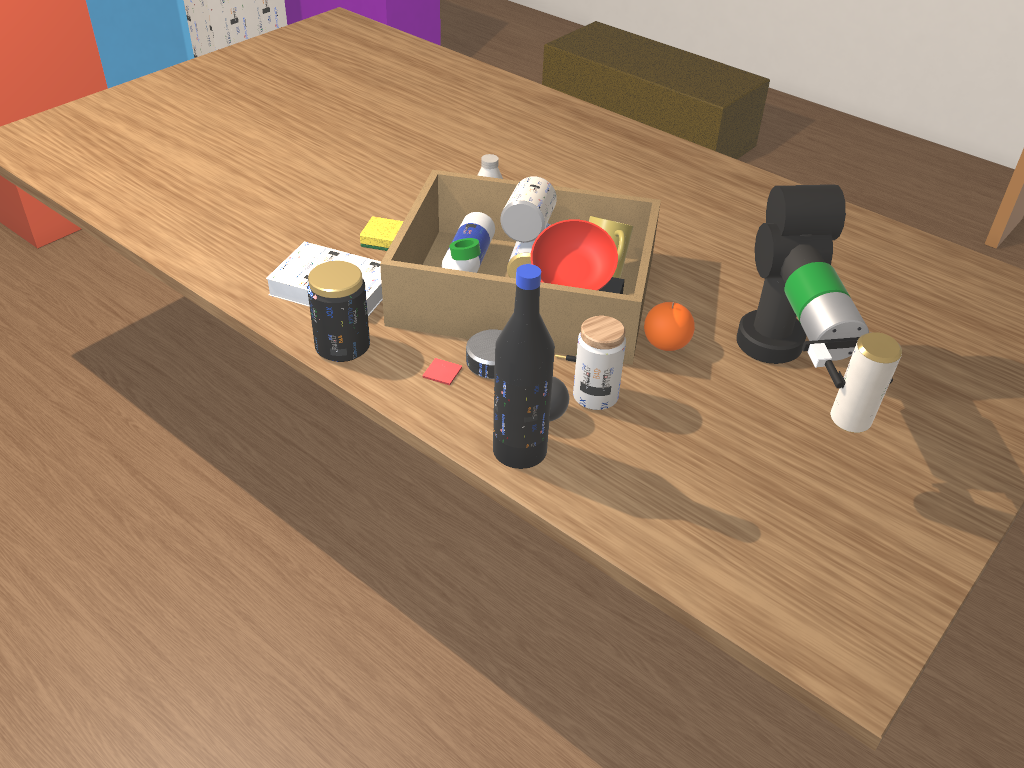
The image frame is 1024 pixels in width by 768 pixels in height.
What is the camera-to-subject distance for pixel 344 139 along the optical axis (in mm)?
2050

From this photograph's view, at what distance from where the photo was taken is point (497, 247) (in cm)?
175.7

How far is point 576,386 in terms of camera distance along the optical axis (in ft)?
4.712

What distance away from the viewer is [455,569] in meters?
2.068

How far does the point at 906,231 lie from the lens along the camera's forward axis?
6.049 ft

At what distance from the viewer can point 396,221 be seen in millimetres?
1769

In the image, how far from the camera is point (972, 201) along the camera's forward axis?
328.2 centimetres

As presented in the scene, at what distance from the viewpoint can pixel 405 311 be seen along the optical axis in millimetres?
1553

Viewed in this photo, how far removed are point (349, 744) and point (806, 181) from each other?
2440 mm

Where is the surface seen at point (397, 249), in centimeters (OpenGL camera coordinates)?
(-17.8, 21.0, -153.7)

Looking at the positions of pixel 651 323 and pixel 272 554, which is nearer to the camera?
pixel 651 323

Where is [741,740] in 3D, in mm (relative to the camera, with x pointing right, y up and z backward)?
(418, -649, -1795)

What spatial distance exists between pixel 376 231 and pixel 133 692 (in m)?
0.965

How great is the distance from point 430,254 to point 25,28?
5.223 ft

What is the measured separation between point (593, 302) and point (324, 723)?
3.059 ft

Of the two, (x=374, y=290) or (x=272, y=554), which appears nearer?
(x=374, y=290)

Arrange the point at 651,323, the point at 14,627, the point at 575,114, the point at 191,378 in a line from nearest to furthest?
1. the point at 651,323
2. the point at 14,627
3. the point at 575,114
4. the point at 191,378
